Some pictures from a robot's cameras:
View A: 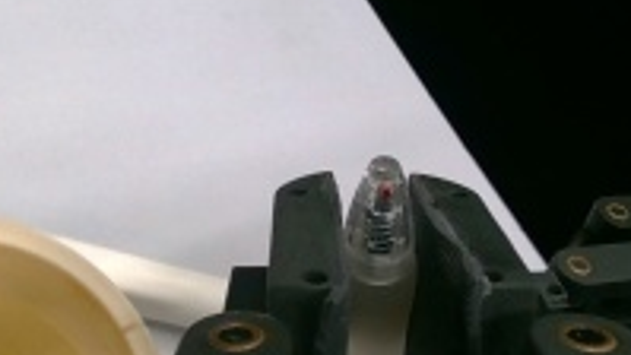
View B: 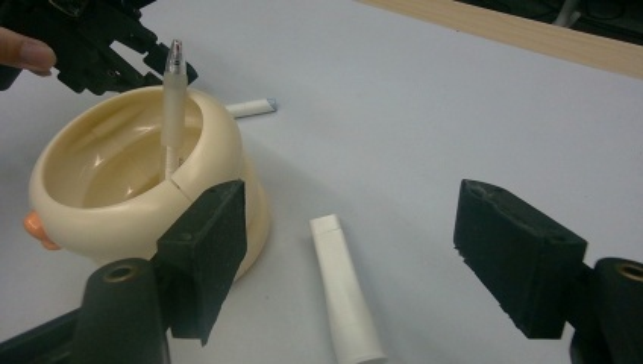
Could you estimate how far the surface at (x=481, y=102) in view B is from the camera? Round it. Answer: The surface at (x=481, y=102) in view B sits about 11 in away.
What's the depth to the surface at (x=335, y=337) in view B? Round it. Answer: It's roughly 7 in from the lens.
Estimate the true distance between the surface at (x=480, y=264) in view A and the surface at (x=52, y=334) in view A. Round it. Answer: Estimated: 6 in.
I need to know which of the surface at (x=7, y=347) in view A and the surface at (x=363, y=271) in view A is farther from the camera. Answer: It's the surface at (x=7, y=347) in view A.
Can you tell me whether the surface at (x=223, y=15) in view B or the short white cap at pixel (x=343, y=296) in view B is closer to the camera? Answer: I'd say the short white cap at pixel (x=343, y=296) in view B.
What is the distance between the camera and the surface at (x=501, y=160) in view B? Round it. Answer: Close to 10 in.
